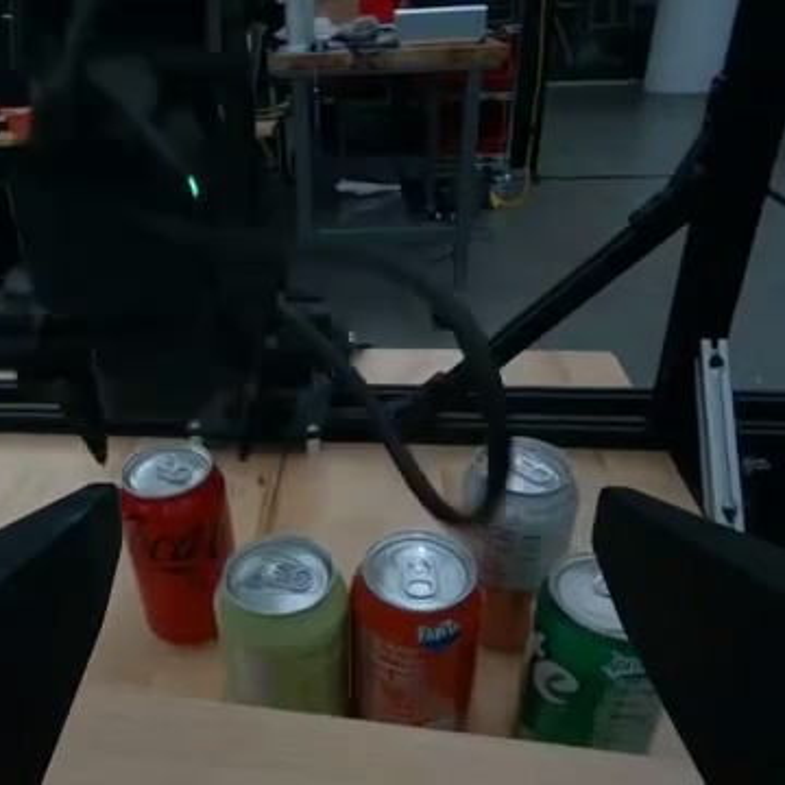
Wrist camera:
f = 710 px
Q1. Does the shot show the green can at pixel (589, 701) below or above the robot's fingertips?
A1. Below.

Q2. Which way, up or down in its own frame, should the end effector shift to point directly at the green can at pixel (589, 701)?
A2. Down.

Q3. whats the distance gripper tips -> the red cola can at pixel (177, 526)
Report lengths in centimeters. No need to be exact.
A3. 30 centimeters.

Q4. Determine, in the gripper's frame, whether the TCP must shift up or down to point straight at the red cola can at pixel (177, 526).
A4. Down.

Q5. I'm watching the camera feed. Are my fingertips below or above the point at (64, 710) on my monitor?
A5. Above.

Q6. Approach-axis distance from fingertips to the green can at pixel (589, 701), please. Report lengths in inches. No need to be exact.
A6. 6 inches.

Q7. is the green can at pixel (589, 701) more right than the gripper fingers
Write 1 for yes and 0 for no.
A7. 1

